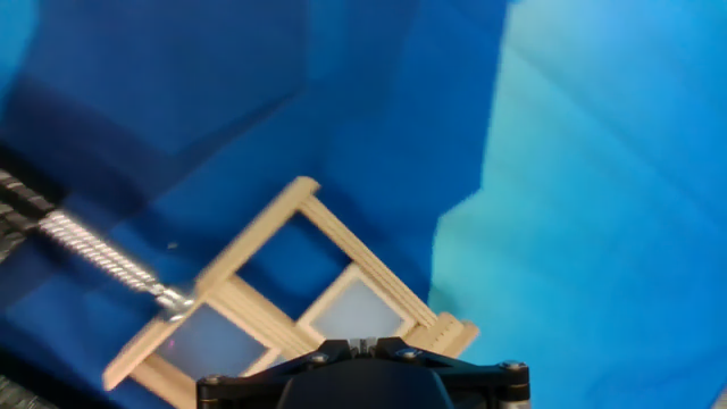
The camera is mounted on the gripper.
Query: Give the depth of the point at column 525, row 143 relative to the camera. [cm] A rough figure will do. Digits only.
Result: 31
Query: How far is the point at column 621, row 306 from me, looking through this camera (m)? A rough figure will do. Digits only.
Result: 0.38
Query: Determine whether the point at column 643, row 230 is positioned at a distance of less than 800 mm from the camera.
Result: yes
